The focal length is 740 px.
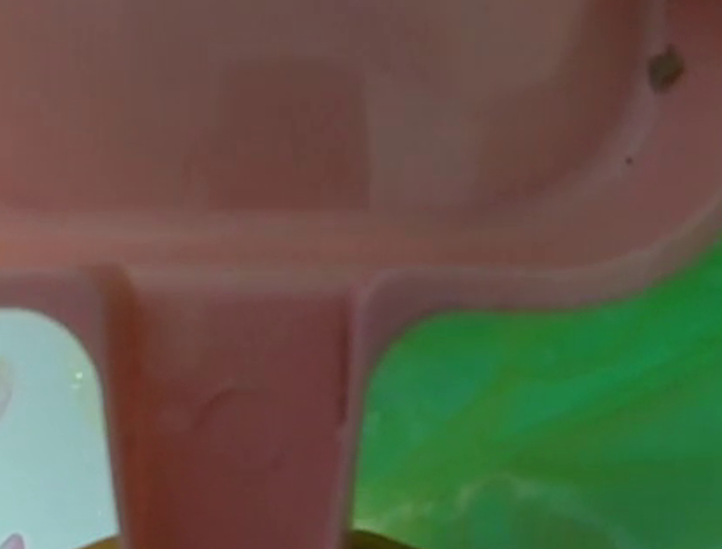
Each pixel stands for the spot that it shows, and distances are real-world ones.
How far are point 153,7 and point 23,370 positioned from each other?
0.298 m

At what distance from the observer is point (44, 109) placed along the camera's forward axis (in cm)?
9.9

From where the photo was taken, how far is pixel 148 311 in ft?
0.221

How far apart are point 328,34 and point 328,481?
0.063m

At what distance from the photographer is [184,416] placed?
0.069 meters

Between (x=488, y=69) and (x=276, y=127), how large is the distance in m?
0.033

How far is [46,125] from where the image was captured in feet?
0.325

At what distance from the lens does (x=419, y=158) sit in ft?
0.350

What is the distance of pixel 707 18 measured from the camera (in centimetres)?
9.1

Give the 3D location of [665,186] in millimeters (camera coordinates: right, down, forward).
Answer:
(40, -10, 89)

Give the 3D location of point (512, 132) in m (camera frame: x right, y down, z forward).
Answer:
(0.023, -0.021, 0.107)

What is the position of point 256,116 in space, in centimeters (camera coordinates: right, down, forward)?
(-1.5, -2.2, 10.3)

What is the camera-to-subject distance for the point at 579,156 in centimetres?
10.8

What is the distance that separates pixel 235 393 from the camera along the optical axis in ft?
0.228

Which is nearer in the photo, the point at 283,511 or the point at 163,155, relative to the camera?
the point at 283,511

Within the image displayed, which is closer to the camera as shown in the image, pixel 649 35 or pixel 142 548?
pixel 142 548

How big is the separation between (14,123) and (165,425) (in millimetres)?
57

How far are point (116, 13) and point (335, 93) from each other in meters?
0.034

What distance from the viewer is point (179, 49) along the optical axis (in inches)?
3.95

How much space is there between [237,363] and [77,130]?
0.051 m
